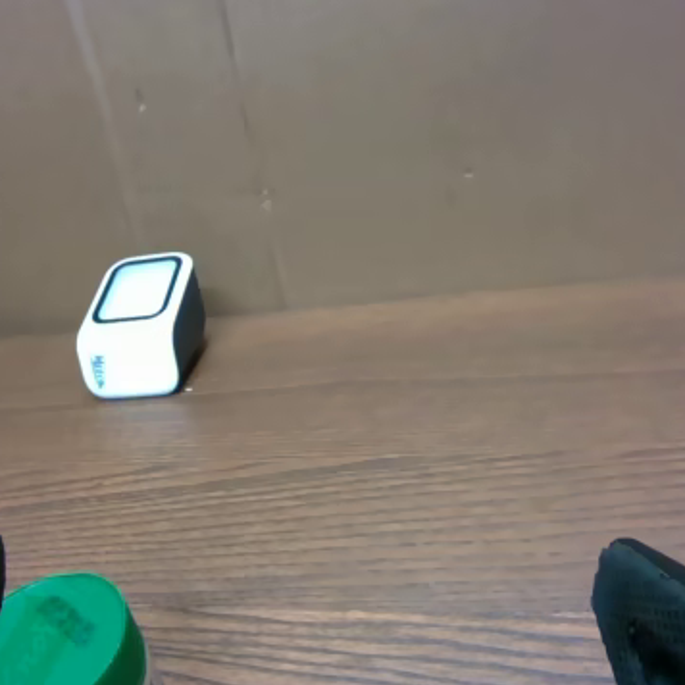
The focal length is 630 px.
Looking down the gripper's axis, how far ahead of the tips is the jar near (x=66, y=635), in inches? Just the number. 3.2
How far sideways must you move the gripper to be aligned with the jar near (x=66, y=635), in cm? left: 8.3
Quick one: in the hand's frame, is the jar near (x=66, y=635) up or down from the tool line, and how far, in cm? down: 11.4
